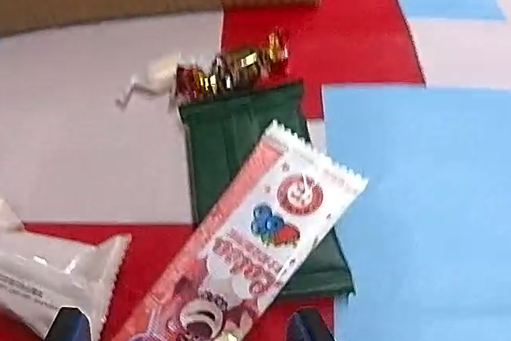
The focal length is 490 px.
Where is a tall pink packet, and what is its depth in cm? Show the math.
Pixel: (288, 194)
Endpoints: (166, 269), (246, 333)
Span in the image = √((246 − 166)² + (333 − 269)²) = 102 px
Real span ≈ 3.3 cm
Distance from the camera = focal length × real span / span in the image = 490 × 3.3 / 102 = 15.9 cm
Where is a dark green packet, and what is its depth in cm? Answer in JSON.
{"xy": [227, 126], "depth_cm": 19.4}
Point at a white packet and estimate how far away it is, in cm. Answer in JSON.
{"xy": [20, 272], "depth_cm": 15.7}
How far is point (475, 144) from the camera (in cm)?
17.8
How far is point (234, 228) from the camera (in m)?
0.15
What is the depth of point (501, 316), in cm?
14.0
